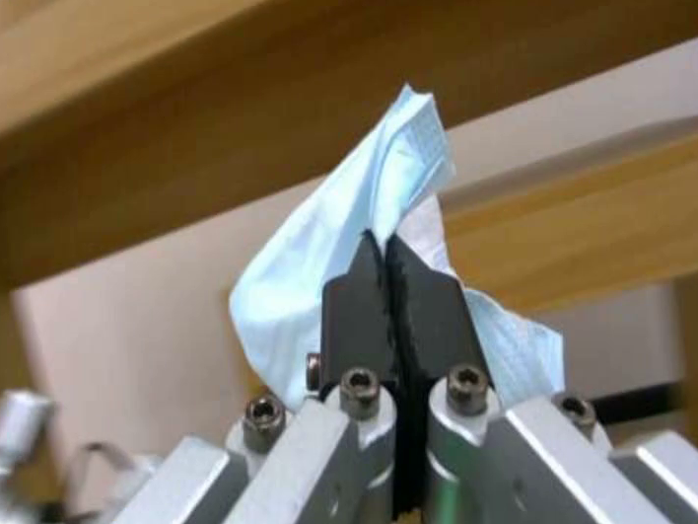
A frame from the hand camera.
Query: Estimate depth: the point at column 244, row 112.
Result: 734mm
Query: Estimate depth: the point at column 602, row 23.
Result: 663mm
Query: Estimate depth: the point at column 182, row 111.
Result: 744mm
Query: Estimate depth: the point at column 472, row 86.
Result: 690mm
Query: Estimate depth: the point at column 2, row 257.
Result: 827mm
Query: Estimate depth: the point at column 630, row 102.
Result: 994mm
